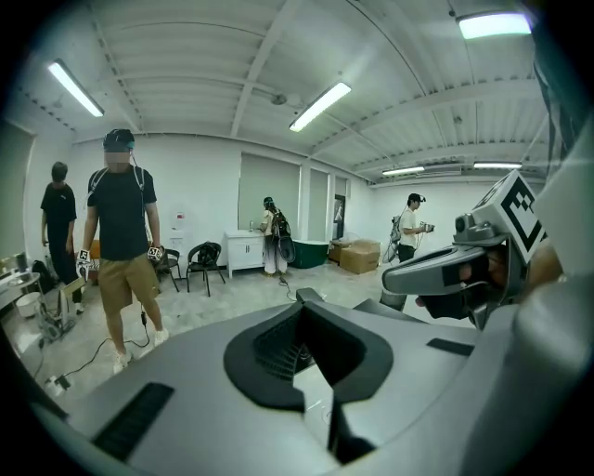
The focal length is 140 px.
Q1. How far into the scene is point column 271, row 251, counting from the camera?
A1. 2.41 metres

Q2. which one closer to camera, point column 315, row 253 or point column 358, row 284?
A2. point column 358, row 284

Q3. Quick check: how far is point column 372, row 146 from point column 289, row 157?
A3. 1.92 metres

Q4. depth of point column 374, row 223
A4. 4.76 metres

